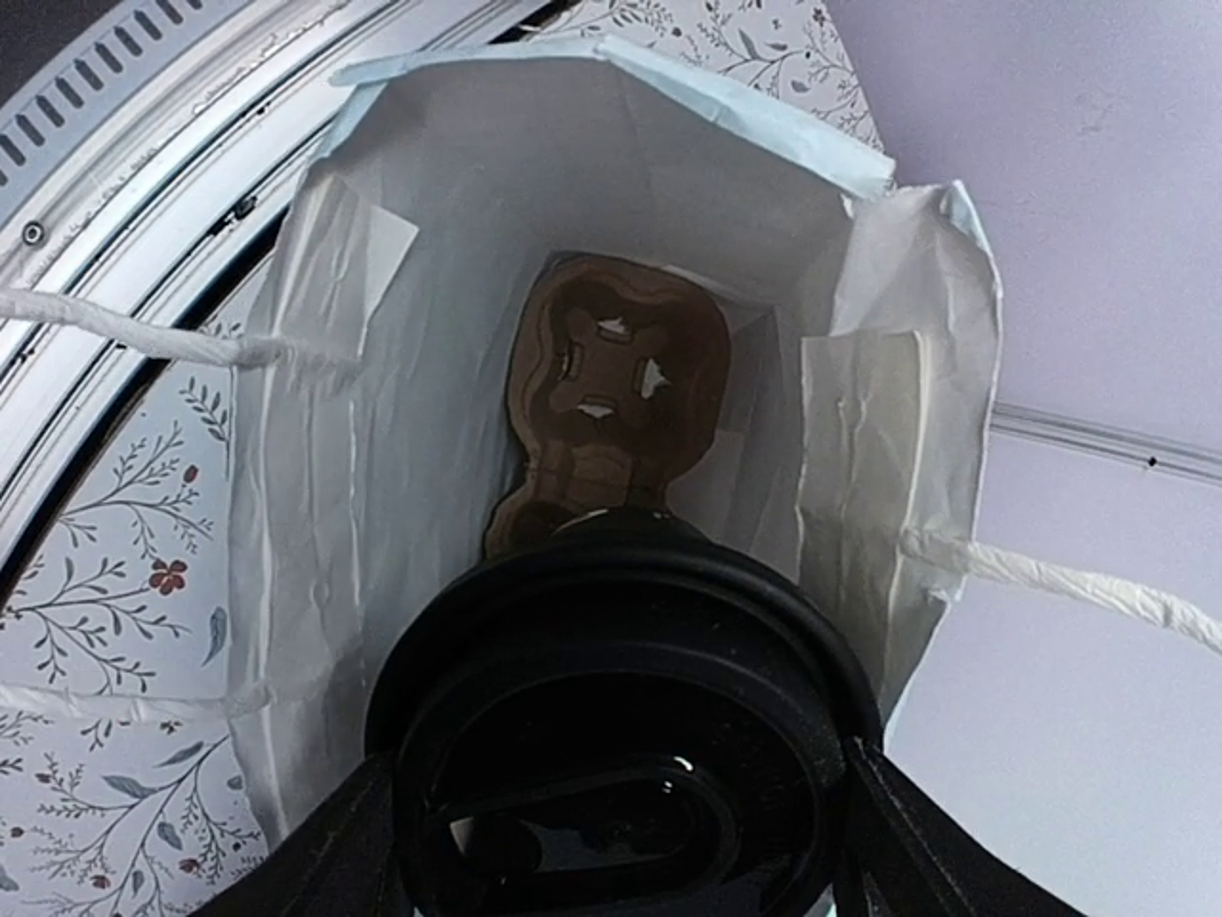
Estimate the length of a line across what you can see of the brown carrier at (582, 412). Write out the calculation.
Physical span ≈ 10.1 cm
Edges: (506, 401), (715, 433)
Apparent span = √((715 - 506)² + (433 - 401)²) = 211 px
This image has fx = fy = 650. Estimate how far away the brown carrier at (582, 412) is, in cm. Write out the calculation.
Depth = focal length × physical span / apparent span = 650 × 10.1 / 211 = 31.1 cm
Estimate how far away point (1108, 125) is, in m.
0.42
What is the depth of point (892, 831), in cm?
6.3
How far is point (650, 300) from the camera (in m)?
0.30
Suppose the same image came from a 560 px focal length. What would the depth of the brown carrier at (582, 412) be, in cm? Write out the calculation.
Depth = focal length × physical span / apparent span = 560 × 10.1 / 211 = 26.8 cm
